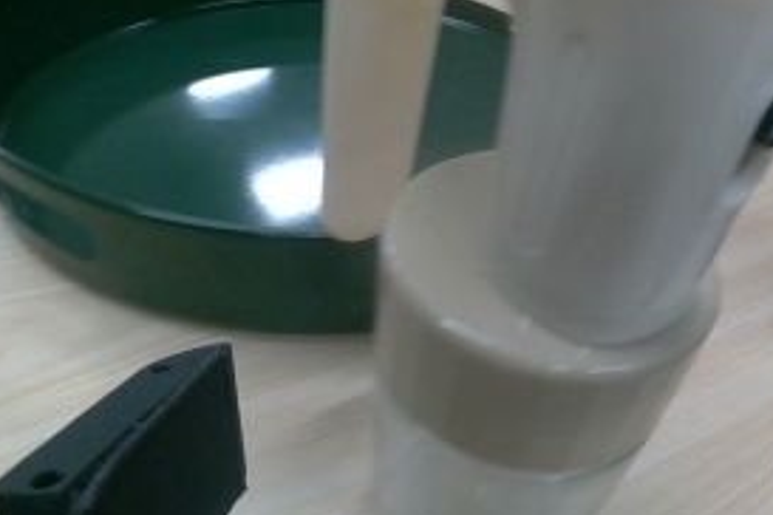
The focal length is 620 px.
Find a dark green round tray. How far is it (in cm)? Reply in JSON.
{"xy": [128, 94], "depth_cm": 31.5}
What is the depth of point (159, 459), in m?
0.072
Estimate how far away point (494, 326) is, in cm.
9.5
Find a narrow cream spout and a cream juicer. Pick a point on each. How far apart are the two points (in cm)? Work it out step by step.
Narrow cream spout: pixel (380, 21), depth: about 12.3 cm
Cream juicer: pixel (556, 233), depth: about 8.7 cm
Gap in the image plane: about 5.6 cm
Depth gap = 12.3 - 8.7 = 3.6 cm
Distance = sqrt(gap in the image plane^2 + depth gap^2) = sqrt(5.6^2 + 3.6^2) = 6.7 cm
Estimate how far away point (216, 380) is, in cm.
8.5
